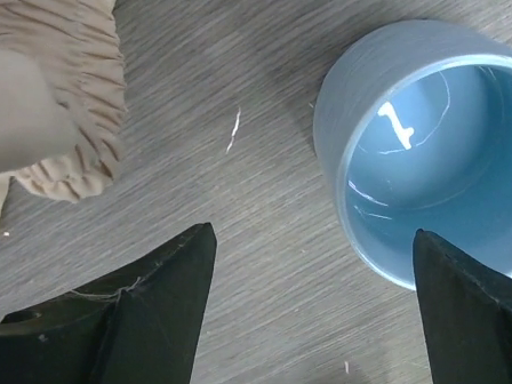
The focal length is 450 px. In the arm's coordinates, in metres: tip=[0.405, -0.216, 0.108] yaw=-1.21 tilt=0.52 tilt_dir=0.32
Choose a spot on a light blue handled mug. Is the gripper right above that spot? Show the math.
Light blue handled mug: at (447, 135)
Where the gripper would land: (310, 152)
Error right in the image ≈ 0.070 m
Error up in the image ≈ 0.011 m
Image right, in the arm's axes = (cos(yaw), sin(yaw)) = (cos(-1.21), sin(-1.21)) = (0.353, -0.936)
Image up, in the arm's axes = (-sin(yaw), cos(yaw)) = (0.936, 0.353)
Move = error right × image right + error up × image up = 0.070 × (0.353, -0.936) + 0.011 × (0.936, 0.353) = (0.035, -0.062) m
New position = tip + move = (0.405, -0.216) + (0.035, -0.062) = (0.440, -0.278) m
Distance to move = √(0.035² + (-0.062)²) = 0.071 m
Lined up (within 0.02 m)? 0.071 ≥ 0.02, so no
